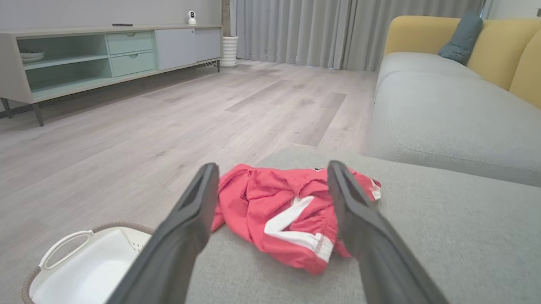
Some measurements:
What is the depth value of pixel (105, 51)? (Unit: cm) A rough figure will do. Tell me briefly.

From the lens, pixel (105, 51) is about 182 cm away.

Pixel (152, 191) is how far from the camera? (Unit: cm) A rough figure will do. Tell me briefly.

Seen from the camera, pixel (152, 191) lies at a depth of 103 cm.

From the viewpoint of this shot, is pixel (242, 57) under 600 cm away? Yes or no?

yes

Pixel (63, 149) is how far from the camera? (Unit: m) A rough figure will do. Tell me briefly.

Pixel (63, 149) has a depth from the camera of 1.31 m.

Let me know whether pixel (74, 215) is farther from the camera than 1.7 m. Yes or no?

no

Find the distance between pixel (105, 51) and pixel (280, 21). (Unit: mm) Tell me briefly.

From pixel (105, 51) to pixel (280, 21) it is 2608 mm.

